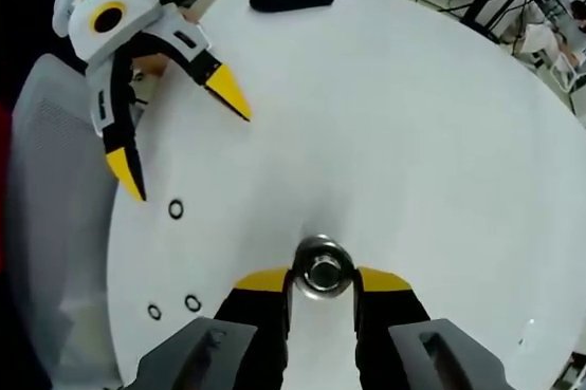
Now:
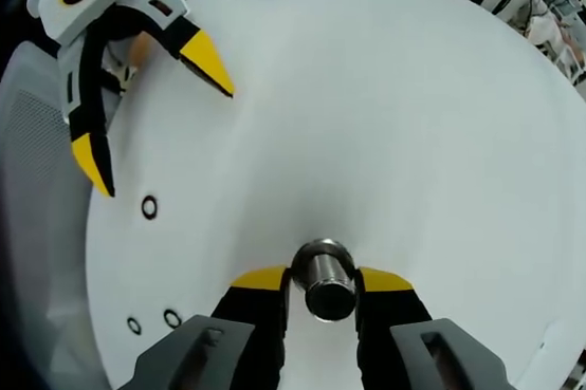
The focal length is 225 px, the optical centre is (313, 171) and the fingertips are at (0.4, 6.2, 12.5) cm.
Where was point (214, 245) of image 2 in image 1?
[231, 241]
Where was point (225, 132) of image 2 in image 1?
[242, 148]
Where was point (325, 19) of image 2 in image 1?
[326, 49]
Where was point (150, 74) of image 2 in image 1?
[171, 91]
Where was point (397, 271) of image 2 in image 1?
[394, 271]
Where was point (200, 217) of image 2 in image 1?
[220, 218]
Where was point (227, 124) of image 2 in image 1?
[242, 141]
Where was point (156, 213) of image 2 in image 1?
[182, 214]
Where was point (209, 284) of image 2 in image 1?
[221, 275]
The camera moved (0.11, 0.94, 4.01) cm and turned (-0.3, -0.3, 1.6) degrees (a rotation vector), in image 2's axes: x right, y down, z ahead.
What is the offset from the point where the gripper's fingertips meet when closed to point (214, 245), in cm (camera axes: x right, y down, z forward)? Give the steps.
Match in image 1: (231, 241)
Lens distortion: too large to triangulate
Estimated depth ≈ 13.6 cm
Right of the camera ≈ -6.8 cm
Down from the camera ≈ 5.0 cm
Offset = (right, down, depth) − fingertips = (-6.8, 5.0, 13.6) − (0.4, 6.2, 12.5) = (-7.2, -1.2, 1.1) cm
Would the fingertips close on that exact spot? no
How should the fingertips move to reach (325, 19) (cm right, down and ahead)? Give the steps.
Match in image 1: (326, 49)
Lens distortion: too large to triangulate
Estimated depth ≈ 17.5 cm
Right of the camera ≈ 1.1 cm
Down from the camera ≈ -14.3 cm
Offset = (right, down, depth) − fingertips = (1.1, -14.3, 17.5) − (0.4, 6.2, 12.5) = (0.7, -20.5, 5.0) cm
Would the fingertips close on that exact spot? no
